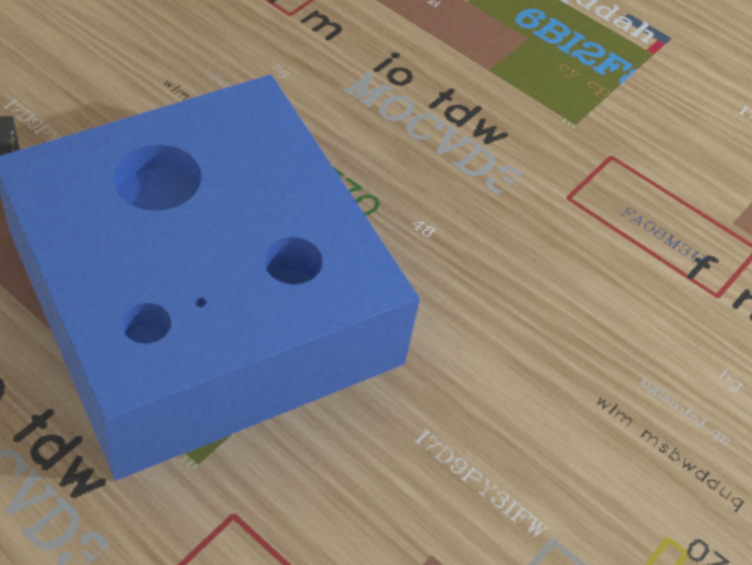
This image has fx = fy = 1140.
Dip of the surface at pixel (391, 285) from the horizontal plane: 0°
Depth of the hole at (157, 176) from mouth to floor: 1.9 cm
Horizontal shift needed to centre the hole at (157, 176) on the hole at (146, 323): 9.3 cm
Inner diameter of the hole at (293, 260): 3.0 cm
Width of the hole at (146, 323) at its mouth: 2.4 cm
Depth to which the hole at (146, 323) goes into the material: 1.8 cm
